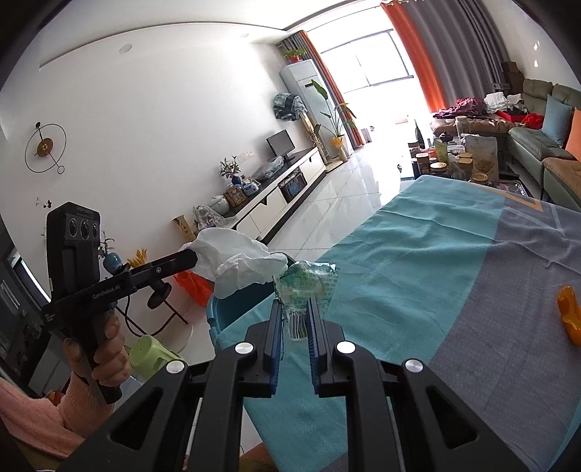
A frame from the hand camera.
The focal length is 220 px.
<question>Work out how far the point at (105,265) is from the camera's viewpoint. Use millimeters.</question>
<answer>1035 mm</answer>
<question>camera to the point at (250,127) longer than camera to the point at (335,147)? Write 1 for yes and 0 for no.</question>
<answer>0</answer>
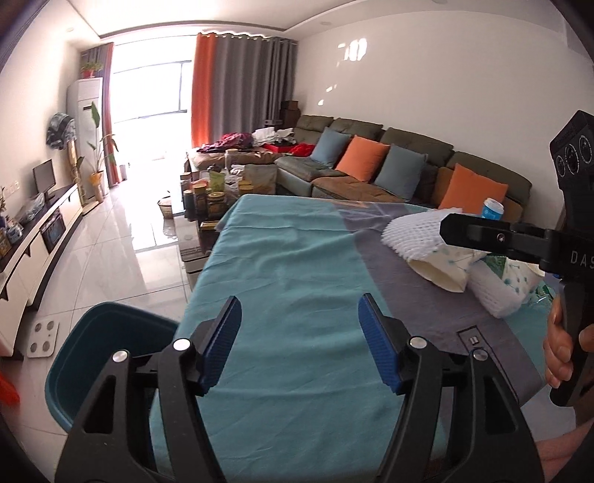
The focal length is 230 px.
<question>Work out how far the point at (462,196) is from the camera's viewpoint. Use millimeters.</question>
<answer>1239 mm</answer>
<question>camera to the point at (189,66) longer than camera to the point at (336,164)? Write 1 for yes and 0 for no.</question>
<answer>1</answer>
